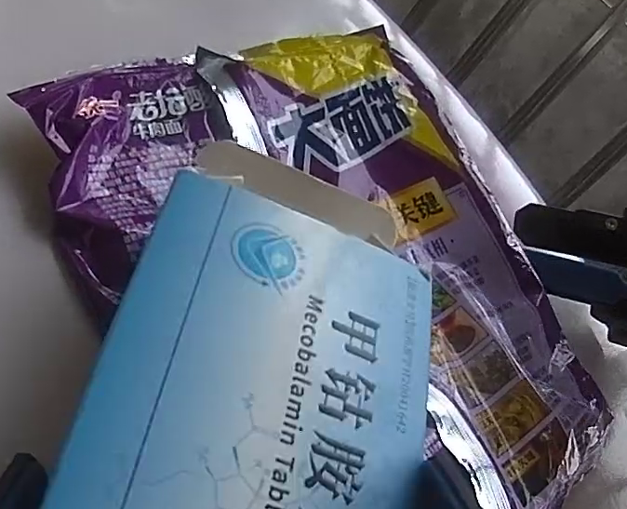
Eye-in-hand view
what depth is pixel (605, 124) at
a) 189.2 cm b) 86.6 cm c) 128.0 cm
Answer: b)
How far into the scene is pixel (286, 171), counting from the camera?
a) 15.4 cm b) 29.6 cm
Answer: a)
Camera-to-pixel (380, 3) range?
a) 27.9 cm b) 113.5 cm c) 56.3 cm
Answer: b)
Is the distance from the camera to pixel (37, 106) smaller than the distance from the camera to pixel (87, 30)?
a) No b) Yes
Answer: b)
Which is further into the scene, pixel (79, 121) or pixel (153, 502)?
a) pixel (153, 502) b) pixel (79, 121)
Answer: b)
